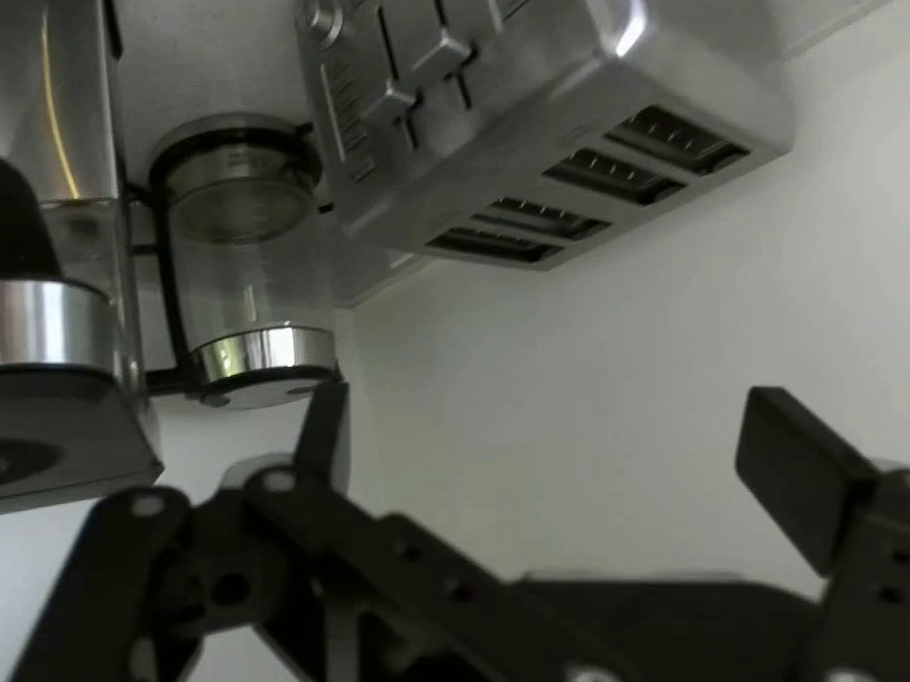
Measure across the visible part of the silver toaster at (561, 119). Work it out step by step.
Real size ≈ 37.1 cm
Opposite edges: (315, 119), (794, 119)
Size in pixels = 794 − 315 = 479 px
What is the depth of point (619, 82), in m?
0.411
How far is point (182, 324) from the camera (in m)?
0.694
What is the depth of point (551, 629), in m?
0.075
